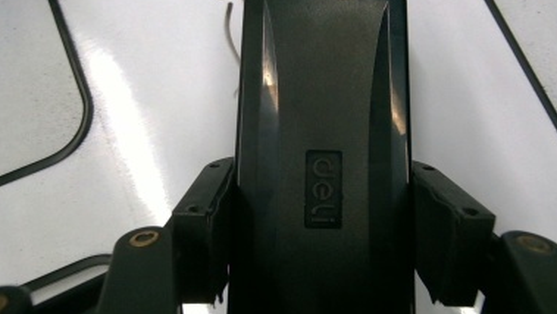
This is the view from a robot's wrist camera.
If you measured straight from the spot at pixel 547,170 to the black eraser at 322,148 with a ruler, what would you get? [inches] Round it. roughly 4 in
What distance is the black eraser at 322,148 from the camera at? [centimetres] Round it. roughly 8 cm
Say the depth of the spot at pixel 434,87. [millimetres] roughly 120 mm
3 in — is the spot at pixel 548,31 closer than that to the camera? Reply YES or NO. NO
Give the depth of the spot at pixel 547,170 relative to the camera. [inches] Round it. roughly 5 in
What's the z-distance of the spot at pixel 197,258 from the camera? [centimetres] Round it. roughly 6 cm
